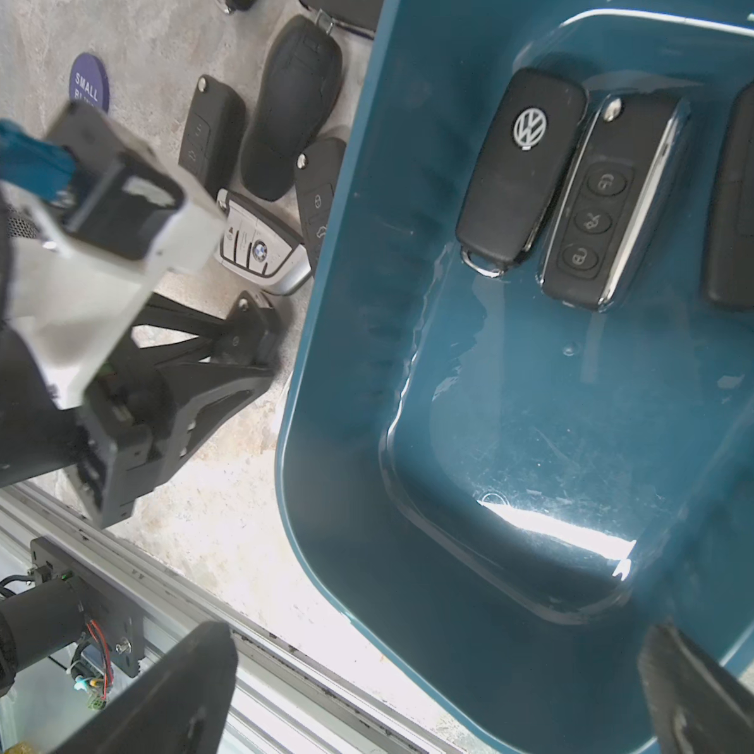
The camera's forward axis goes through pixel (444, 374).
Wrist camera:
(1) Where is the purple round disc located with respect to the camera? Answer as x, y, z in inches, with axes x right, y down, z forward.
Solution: [-10.4, -8.7, 12.8]
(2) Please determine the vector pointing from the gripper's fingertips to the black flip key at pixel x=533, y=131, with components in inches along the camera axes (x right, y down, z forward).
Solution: [1.5, -5.6, 2.5]
